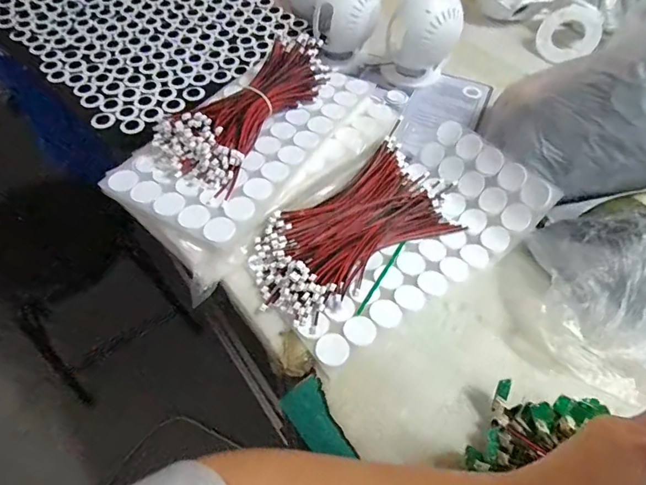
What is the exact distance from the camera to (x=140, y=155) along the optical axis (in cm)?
44.9

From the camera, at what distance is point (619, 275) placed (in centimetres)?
36.7

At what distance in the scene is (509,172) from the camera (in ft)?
1.48

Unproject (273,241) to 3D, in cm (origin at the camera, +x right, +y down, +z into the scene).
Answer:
(-5.1, -0.1, 43.6)

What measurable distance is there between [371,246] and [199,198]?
0.18 m

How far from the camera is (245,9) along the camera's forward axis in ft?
2.27

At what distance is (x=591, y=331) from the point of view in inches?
13.83

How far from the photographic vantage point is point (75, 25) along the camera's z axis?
25.64 inches

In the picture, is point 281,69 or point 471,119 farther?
point 471,119

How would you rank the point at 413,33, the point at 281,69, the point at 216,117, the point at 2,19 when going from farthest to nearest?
1. the point at 2,19
2. the point at 413,33
3. the point at 281,69
4. the point at 216,117

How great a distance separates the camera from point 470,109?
61.1 centimetres

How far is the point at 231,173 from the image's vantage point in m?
0.43

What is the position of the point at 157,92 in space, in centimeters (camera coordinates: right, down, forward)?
(-22.3, -20.1, 57.0)

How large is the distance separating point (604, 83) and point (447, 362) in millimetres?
316

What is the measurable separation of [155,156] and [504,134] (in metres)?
0.38

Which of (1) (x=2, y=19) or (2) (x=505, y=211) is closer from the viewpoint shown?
(2) (x=505, y=211)

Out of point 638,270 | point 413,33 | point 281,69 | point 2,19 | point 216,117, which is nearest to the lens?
point 638,270

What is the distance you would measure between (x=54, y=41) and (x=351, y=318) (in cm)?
61.0

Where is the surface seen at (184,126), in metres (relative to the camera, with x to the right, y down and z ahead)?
(-0.140, -0.117, 0.429)

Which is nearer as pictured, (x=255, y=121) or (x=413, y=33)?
(x=255, y=121)

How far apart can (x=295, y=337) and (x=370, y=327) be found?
0.07 meters

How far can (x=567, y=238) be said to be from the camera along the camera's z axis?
40.8 cm

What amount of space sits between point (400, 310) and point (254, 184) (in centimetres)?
19.2
